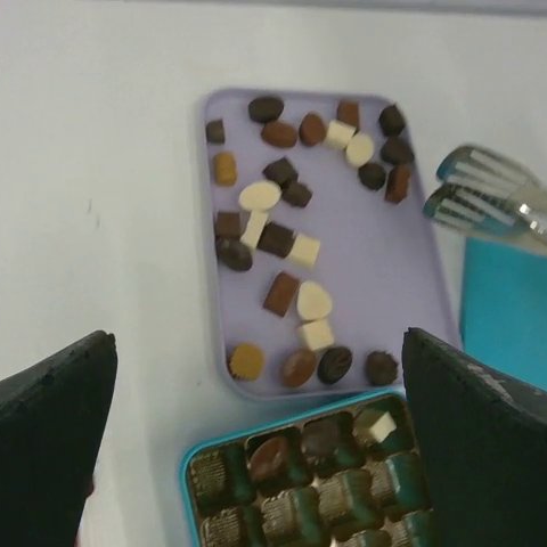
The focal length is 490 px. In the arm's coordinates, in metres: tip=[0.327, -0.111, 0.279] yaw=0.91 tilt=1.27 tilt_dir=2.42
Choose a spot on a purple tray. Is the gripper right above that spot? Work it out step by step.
Purple tray: at (378, 274)
Going straight down, the gripper lands at: (195, 420)
Gap right in the picture ~ 0.164 m
Gap up in the picture ~ 0.133 m
Picture right, in the arm's axes = (cos(yaw), sin(yaw)) = (cos(0.91), sin(0.91)) = (0.614, 0.790)
Picture up, in the arm's axes = (-sin(yaw), cos(yaw)) = (-0.790, 0.614)
Move = gap right * picture right + gap up * picture up = 0.164 * (0.614, 0.790) + 0.133 * (-0.790, 0.614) = (-0.004, 0.211) m
Target = tip + move = (0.327, -0.111) + (-0.004, 0.211) = (0.323, 0.100) m
Distance to move = sqrt((-0.004)**2 + 0.211**2) = 0.211 m
Lined up (within 0.02 m)? 0.211 >= 0.02, so no
